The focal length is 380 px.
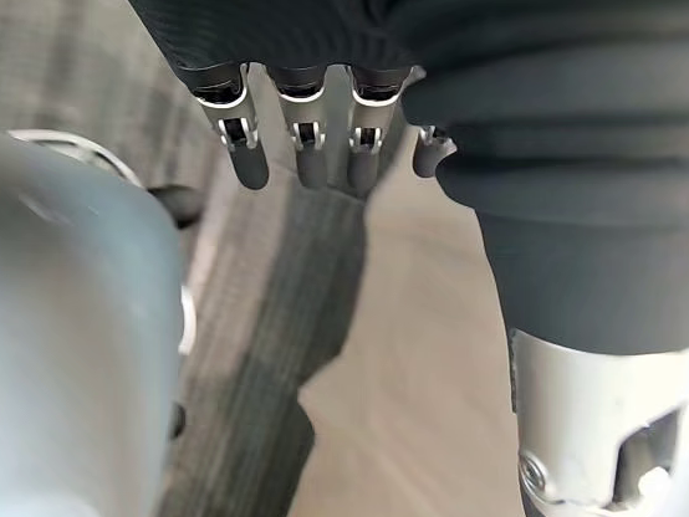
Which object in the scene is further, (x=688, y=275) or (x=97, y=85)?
(x=97, y=85)

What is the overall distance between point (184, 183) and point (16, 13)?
29.2 cm

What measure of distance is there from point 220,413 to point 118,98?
0.533m

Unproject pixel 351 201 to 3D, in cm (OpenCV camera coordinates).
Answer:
(1.2, -9.7, 64.4)

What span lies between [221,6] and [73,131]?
0.604m

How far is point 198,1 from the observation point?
66mm

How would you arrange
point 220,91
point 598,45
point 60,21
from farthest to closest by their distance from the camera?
point 60,21 → point 220,91 → point 598,45

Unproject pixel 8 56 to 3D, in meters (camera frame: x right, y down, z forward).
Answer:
(-0.447, -0.269, 0.500)

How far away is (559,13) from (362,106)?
0.343 ft

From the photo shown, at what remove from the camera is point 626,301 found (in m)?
0.049

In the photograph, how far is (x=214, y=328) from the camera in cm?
64.3

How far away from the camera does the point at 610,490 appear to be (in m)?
0.059

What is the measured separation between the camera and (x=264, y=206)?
0.610 metres

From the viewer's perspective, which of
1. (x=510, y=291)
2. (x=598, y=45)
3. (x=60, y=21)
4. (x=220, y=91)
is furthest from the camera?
(x=60, y=21)

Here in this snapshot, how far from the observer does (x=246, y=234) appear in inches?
24.16

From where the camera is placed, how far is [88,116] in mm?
530

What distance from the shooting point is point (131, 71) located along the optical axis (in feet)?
1.736

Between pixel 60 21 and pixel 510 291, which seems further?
pixel 60 21

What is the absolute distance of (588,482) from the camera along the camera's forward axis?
0.197 ft

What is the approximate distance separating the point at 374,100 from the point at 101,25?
57.2cm

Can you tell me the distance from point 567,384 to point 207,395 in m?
0.706

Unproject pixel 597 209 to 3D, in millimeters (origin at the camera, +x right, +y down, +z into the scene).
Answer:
(30, -6, 45)
